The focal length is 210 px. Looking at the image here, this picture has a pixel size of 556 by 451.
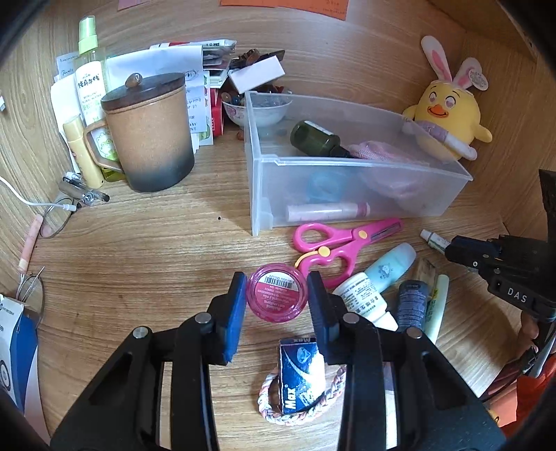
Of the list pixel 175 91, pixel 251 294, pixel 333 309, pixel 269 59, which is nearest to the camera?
pixel 333 309

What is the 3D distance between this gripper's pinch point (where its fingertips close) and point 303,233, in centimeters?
6.6

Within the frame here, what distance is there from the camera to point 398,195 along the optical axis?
0.598ft

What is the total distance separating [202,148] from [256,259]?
7.42 inches

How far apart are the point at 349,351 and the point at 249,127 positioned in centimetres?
16.1

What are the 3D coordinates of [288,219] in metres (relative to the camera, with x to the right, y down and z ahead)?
(0.009, -0.004, 0.183)

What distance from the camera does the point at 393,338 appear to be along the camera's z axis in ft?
0.218

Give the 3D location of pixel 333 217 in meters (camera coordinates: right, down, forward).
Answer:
(0.051, -0.006, 0.192)

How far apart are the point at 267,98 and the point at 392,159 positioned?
17.2 cm

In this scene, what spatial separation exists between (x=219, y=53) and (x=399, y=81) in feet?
1.205

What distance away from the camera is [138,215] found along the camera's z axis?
185 mm

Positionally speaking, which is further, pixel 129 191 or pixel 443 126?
pixel 443 126

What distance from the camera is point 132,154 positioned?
161mm

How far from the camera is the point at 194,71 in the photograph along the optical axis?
0.595 ft

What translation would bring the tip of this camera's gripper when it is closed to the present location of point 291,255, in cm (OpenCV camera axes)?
(1.1, -0.9, 4.4)

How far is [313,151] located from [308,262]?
0.465ft

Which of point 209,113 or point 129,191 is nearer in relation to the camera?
point 129,191

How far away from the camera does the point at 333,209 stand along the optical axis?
18.4cm

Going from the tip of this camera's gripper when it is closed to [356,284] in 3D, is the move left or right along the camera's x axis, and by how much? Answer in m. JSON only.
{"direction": "right", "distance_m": 0.052}

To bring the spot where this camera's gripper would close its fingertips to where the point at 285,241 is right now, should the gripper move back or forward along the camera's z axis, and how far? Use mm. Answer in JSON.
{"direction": "forward", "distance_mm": 53}

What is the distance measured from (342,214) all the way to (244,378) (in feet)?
0.519

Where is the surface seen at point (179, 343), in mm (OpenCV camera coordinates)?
(-34, 41, 60)

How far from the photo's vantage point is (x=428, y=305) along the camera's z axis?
141 mm

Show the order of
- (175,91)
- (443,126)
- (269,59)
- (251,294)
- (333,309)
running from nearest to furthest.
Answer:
(333,309)
(251,294)
(175,91)
(269,59)
(443,126)

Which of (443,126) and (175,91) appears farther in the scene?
(443,126)

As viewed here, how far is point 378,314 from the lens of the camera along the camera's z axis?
12.0 centimetres

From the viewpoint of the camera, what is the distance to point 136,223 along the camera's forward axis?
17.8 cm
